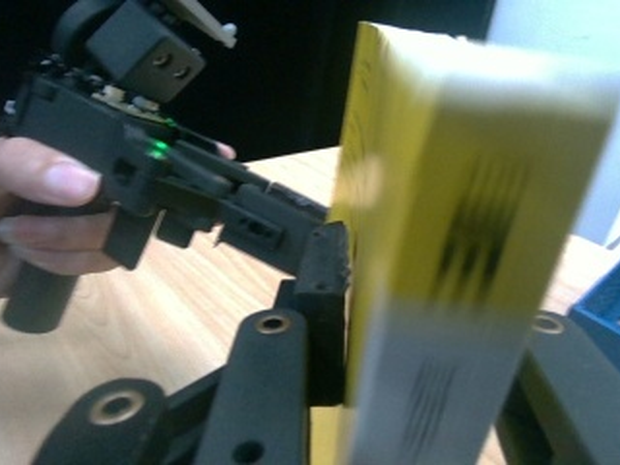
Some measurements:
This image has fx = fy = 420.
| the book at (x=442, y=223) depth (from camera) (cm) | 4 |
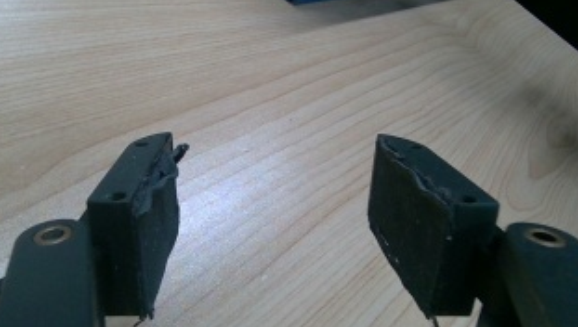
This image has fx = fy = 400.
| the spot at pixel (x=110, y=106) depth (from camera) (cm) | 16 |
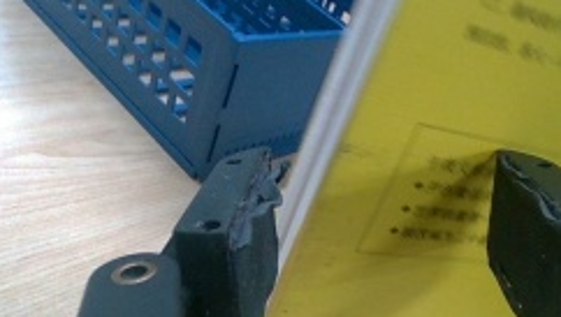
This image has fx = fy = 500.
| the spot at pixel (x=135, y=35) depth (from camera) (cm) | 31 |
